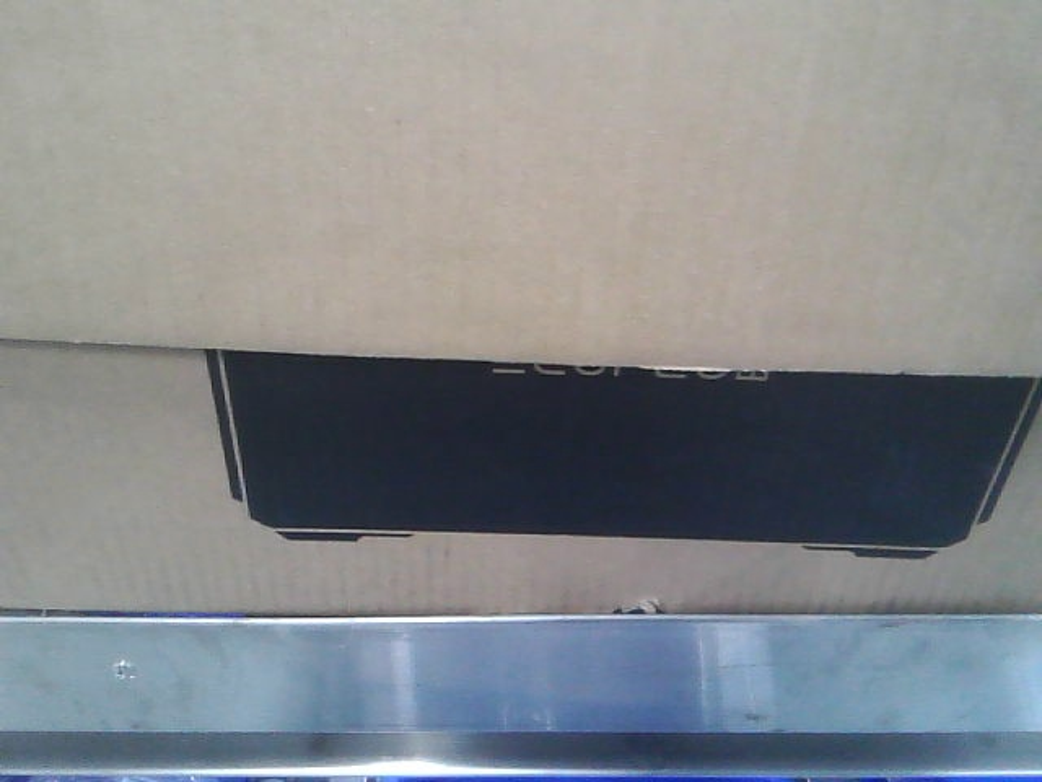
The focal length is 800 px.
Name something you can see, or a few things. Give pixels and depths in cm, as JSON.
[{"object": "brown cardboard box black print", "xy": [315, 360], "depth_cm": 24.0}]
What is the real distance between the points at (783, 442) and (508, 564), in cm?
10.2
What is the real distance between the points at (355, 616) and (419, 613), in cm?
2.3
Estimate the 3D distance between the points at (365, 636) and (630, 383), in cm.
13.9
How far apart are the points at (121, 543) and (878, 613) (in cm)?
26.9
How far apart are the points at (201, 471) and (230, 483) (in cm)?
1.0
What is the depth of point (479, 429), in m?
0.253
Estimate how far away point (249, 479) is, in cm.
26.1
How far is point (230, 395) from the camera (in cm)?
24.5
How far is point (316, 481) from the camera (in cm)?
26.1
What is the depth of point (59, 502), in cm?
26.6
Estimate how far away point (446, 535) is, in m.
0.276
